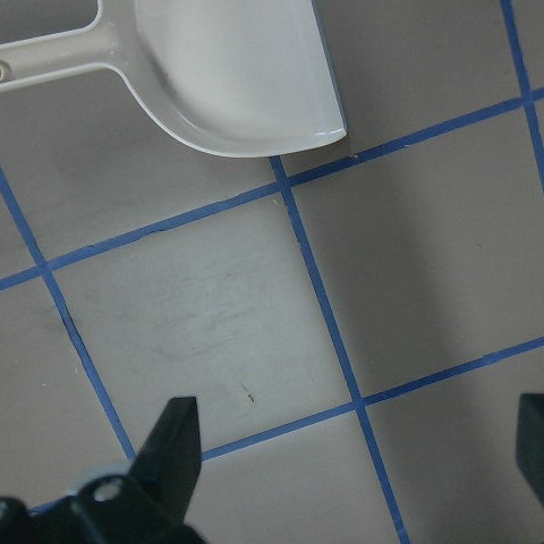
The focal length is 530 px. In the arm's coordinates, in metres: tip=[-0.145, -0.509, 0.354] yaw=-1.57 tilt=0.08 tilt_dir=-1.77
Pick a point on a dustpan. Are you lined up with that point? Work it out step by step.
Dustpan: pixel (231, 81)
Spot straight below the gripper: (312, 229)
Offset right in the picture ≈ -0.069 m
Offset up in the picture ≈ 0.135 m
Picture right, in the arm's axes = (cos(yaw), sin(yaw)) = (cos(-1.57), sin(-1.57)) = (0.001, -1.000)
Picture up, in the arm's axes = (-sin(yaw), cos(yaw)) = (1.000, 0.001)
Move = offset right × picture right + offset up × picture up = -0.069 × (0.001, -1.000) + 0.135 × (1.000, 0.001) = (0.135, 0.069) m
Target = tip + move = (-0.145, -0.509) + (0.135, 0.069) = (-0.010, -0.440) m
Distance to move = √(0.135² + 0.069²) = 0.152 m
Lined up (within 0.02 m)? 0.152 ≥ 0.02, so no
